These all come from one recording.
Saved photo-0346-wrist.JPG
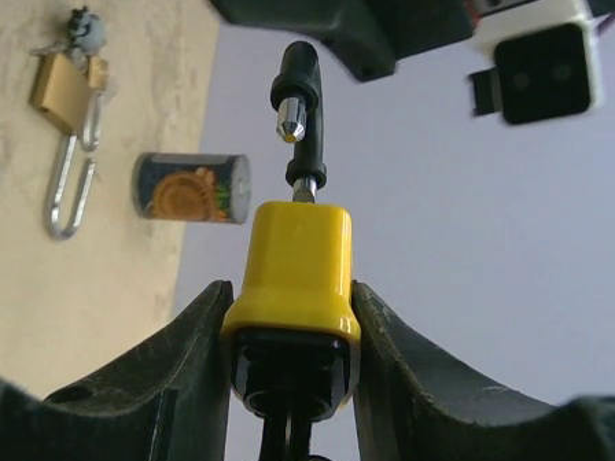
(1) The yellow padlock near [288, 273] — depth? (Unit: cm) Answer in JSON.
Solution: {"result_cm": 11.2}
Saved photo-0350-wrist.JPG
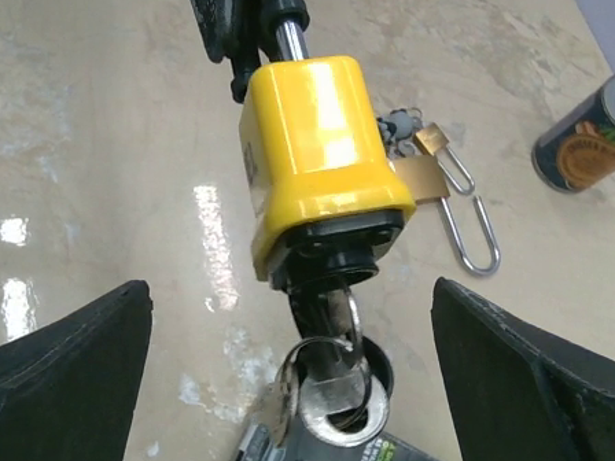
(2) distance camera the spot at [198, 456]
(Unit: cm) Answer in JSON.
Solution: {"result_cm": 39.8}
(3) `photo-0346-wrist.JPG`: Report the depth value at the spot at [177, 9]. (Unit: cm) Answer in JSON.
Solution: {"result_cm": 64.3}
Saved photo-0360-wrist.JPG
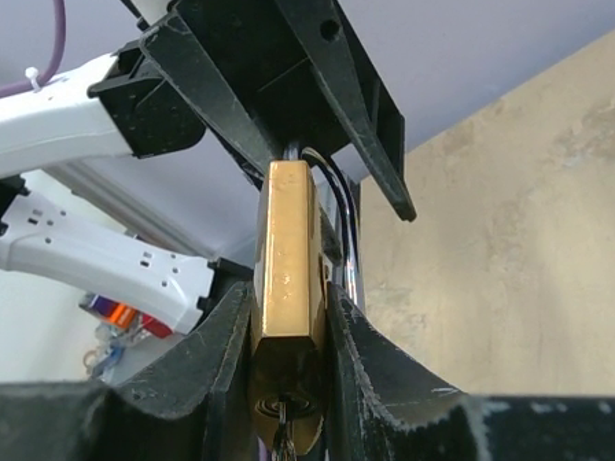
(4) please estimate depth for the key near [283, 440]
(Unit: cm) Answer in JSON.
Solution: {"result_cm": 9.8}
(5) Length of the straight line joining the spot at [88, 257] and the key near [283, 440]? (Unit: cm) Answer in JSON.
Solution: {"result_cm": 43.2}
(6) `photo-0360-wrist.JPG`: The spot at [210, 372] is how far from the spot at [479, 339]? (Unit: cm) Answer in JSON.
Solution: {"result_cm": 42.2}
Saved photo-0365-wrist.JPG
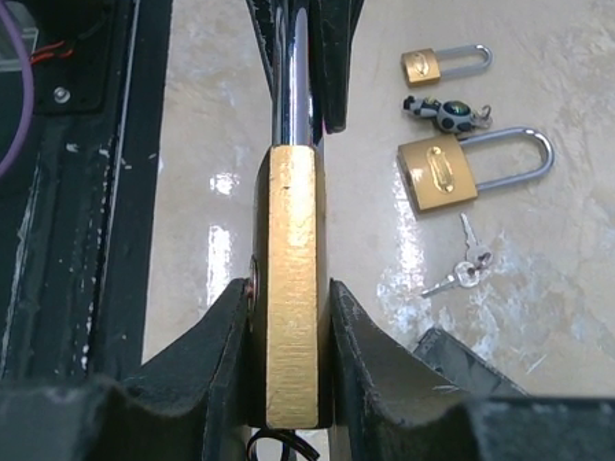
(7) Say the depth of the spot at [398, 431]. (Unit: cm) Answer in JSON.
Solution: {"result_cm": 4.4}
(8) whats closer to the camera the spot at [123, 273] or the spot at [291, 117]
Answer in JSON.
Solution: {"result": "spot at [291, 117]"}
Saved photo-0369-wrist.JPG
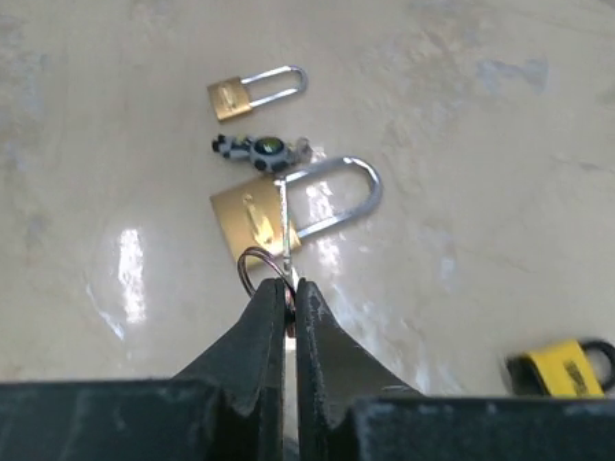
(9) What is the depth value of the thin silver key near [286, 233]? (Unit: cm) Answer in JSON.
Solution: {"result_cm": 35.7}
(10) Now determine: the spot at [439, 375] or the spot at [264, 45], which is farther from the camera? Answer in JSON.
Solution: {"result": "spot at [264, 45]"}
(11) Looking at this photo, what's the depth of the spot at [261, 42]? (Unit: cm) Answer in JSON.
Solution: {"result_cm": 42.1}
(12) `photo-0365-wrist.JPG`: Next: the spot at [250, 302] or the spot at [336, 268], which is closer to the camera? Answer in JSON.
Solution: {"result": "spot at [250, 302]"}
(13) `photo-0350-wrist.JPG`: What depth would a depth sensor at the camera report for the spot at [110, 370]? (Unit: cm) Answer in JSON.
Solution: {"result_cm": 11.4}
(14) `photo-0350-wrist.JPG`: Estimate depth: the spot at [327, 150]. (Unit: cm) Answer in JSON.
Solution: {"result_cm": 9.8}
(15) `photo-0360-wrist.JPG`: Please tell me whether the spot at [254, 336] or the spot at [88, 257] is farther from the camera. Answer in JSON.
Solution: {"result": "spot at [88, 257]"}
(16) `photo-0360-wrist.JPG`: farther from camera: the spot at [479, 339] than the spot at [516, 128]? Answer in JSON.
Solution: {"result": false}
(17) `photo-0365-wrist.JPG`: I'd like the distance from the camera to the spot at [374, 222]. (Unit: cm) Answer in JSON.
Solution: {"result_cm": 41.4}
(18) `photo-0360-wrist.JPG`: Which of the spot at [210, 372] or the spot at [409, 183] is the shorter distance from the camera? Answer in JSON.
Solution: {"result": "spot at [210, 372]"}
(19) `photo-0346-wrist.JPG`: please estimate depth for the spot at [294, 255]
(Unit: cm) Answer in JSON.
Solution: {"result_cm": 11.5}
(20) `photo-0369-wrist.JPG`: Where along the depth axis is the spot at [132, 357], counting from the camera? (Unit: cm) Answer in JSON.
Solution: {"result_cm": 34.8}
